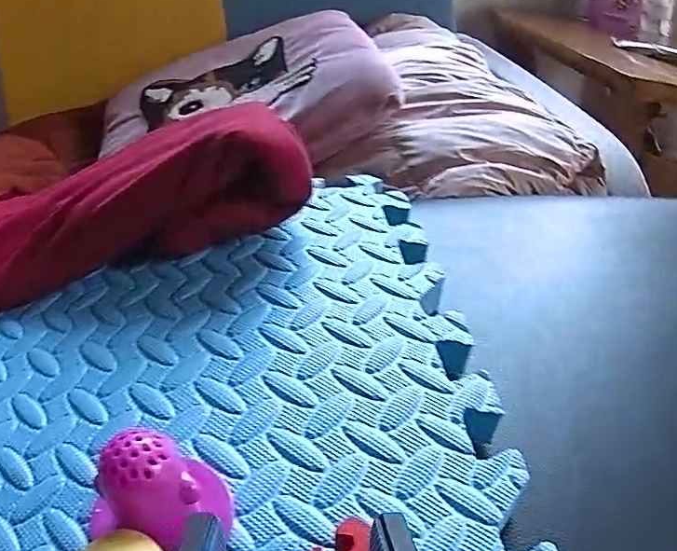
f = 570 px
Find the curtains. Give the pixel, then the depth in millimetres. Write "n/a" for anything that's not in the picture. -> n/a
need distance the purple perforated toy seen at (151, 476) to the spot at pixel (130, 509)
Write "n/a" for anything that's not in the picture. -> They're about 14 millimeters apart.
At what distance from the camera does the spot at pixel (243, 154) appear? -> Looks like 304 millimeters.
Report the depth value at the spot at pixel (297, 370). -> 263 millimeters.
